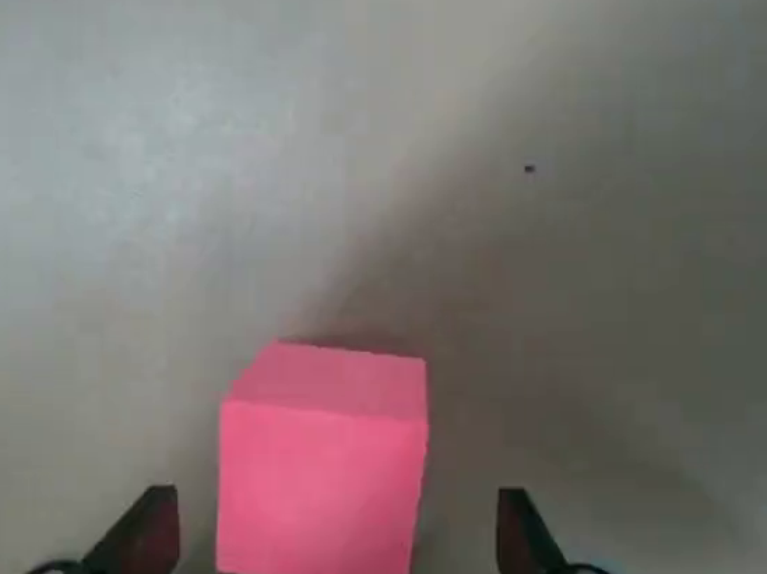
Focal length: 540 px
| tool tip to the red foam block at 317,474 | 1.5 cm |
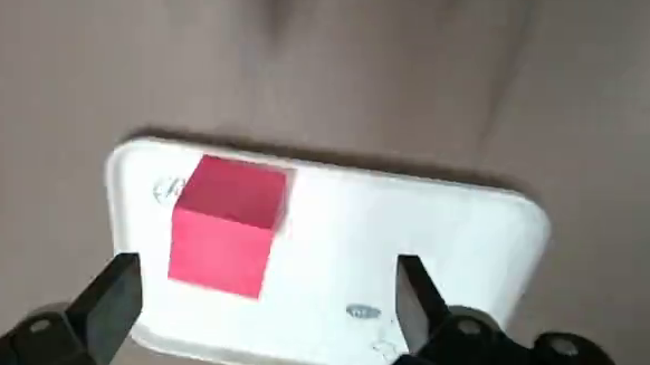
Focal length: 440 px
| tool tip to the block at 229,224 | 11.5 cm |
